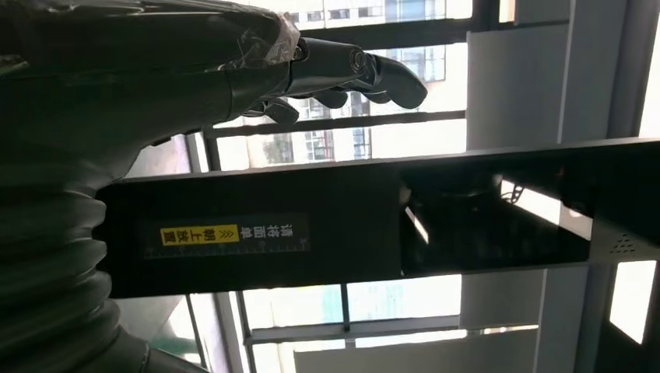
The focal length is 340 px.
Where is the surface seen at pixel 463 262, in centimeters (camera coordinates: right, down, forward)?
(15.1, 8.4, 38.2)

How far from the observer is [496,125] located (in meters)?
2.220

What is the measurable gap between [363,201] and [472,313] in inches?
99.78

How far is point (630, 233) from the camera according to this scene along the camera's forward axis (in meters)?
0.368

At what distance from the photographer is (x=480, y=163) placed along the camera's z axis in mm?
362

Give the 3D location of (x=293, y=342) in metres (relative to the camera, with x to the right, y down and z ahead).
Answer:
(-0.307, 1.243, 2.703)

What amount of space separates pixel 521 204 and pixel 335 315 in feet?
8.370

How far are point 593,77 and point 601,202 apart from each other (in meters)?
2.224

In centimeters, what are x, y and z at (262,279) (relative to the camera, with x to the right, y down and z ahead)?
(-8.1, 10.7, 39.7)

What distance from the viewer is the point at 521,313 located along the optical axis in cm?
245.6

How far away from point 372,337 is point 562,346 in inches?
54.19

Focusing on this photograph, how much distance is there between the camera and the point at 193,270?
39.6 centimetres

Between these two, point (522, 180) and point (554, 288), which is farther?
point (554, 288)

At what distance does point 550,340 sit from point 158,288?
2.874 metres

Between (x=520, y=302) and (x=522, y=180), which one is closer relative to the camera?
(x=522, y=180)

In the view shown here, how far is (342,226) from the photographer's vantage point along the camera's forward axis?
377 millimetres

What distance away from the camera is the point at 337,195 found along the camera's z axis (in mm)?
370

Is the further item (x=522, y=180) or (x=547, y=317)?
(x=547, y=317)

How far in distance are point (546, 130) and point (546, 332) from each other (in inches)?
57.07

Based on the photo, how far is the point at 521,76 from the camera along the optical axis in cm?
214.6

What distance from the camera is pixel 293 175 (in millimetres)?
366
